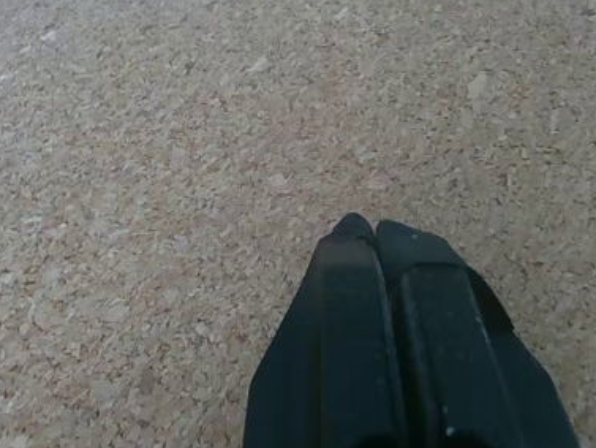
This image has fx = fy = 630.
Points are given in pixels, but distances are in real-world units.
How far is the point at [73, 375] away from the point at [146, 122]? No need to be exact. Approximately 0.06 m.
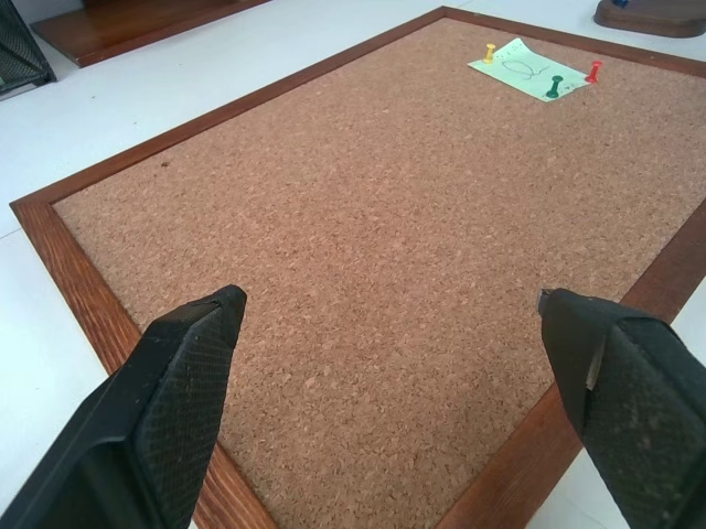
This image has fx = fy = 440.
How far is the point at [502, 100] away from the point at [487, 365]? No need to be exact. Approximately 0.20 m.
